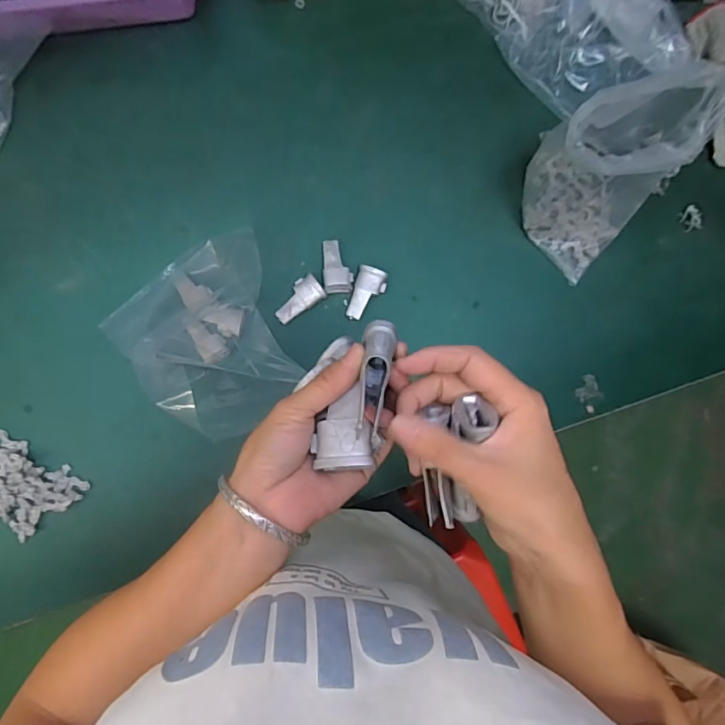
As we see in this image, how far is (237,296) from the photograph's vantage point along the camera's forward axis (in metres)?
0.589

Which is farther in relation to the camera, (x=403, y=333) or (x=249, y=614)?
(x=403, y=333)

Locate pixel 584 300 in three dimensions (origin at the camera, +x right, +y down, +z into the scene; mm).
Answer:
(269, -71, 652)

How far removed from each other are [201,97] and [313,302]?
0.948 ft

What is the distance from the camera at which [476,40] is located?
665 millimetres

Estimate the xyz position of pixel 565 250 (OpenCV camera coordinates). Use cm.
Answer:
(24.2, -13.0, 64.7)

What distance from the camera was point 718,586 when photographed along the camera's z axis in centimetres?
145.2

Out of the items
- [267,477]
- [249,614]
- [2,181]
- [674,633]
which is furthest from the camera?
[674,633]

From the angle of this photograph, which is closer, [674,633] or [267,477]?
[267,477]

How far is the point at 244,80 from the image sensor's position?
2.115 feet

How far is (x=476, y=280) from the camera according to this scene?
0.637 metres

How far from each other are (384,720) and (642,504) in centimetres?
150.7

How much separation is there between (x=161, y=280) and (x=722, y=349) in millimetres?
701

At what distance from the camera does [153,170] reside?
0.611 meters

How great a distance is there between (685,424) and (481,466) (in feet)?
4.876

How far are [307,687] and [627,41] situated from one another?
774mm

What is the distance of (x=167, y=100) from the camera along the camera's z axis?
2.044 feet

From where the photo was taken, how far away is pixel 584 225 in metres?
0.641

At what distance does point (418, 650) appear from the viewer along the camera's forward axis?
20.9cm

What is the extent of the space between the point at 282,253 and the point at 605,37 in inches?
18.29

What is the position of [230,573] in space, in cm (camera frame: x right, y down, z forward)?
(-7.6, 12.1, 26.5)

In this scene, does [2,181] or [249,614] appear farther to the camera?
[2,181]

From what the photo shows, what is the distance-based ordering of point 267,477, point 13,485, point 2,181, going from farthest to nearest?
1. point 2,181
2. point 13,485
3. point 267,477
